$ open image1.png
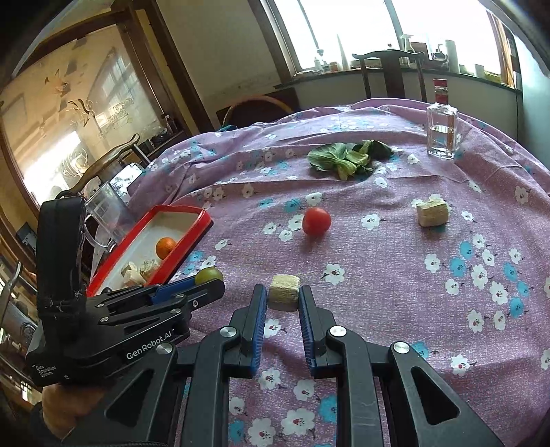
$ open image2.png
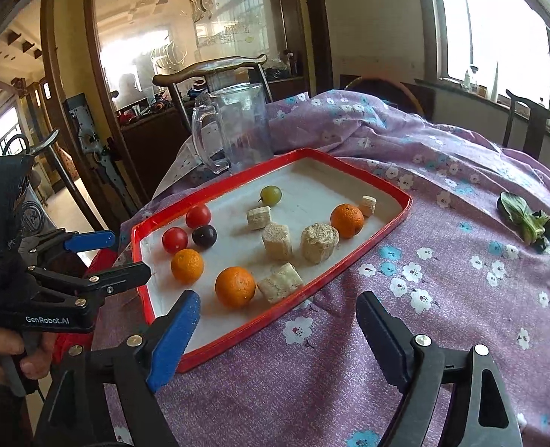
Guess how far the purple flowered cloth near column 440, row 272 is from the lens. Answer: 191 mm
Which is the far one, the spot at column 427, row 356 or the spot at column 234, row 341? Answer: the spot at column 234, row 341
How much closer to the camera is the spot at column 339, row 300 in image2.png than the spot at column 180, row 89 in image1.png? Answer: 1125 mm
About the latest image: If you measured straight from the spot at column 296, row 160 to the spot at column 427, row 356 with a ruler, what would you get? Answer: 352 mm
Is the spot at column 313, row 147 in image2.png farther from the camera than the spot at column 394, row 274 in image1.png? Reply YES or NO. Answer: YES
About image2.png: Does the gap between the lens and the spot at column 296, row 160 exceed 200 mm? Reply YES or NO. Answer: YES
